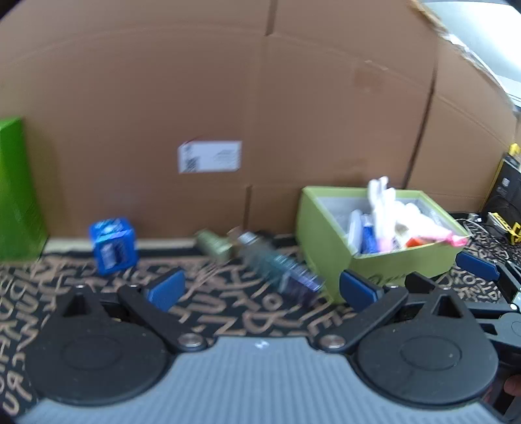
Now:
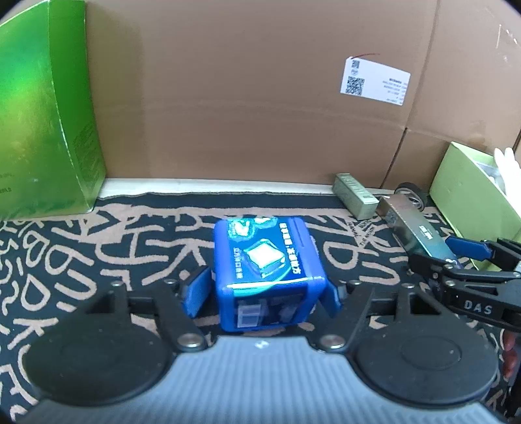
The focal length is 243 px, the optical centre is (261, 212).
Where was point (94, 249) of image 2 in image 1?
[38, 284]
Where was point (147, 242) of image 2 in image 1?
[66, 281]
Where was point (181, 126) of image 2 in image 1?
[86, 204]
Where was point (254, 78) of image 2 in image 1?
[121, 170]
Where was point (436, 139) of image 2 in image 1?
[287, 188]
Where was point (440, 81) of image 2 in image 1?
[277, 138]
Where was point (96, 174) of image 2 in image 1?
[40, 235]
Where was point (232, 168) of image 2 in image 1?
hidden
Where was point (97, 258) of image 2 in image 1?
[39, 290]
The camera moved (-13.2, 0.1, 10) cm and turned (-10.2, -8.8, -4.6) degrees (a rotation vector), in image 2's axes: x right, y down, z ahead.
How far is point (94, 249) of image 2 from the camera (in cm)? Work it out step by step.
Same point in image 1: (38, 284)
Lens distortion: too large to triangulate
Estimated depth ~ 17.2 cm
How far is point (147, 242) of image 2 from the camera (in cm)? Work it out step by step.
Same point in image 1: (66, 281)
Lens distortion: too large to triangulate
Estimated depth ~ 18.8 cm
